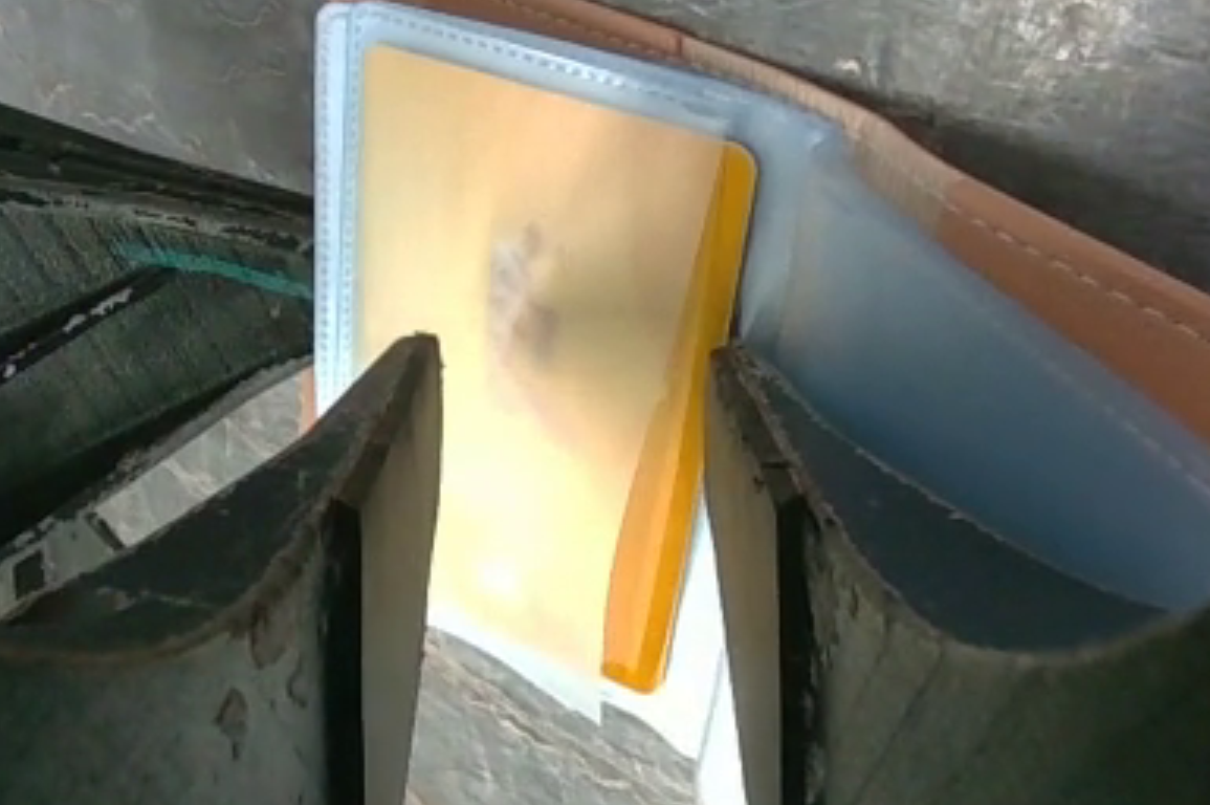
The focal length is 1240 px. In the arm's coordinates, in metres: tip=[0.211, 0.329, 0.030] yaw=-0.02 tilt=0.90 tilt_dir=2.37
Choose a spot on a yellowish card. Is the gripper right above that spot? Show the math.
Yellowish card: pixel (545, 231)
Where the gripper would land: (600, 351)
Offset right in the picture ~ -0.007 m
Offset up in the picture ~ 0.014 m
Picture right, in the arm's axes = (cos(yaw), sin(yaw)) = (cos(-0.02), sin(-0.02)) = (1.000, -0.020)
Picture up, in the arm's axes = (-sin(yaw), cos(yaw)) = (0.020, 1.000)
Move = offset right * picture right + offset up * picture up = -0.007 * (1.000, -0.020) + 0.014 * (0.020, 1.000) = (-0.007, 0.014) m
Target = tip + move = (0.211, 0.329) + (-0.007, 0.014) = (0.204, 0.343) m
Length of the move = sqrt((-0.007)**2 + 0.014**2) = 0.016 m
Lined up (within 0.02 m)? 0.016 < 0.02, so yes
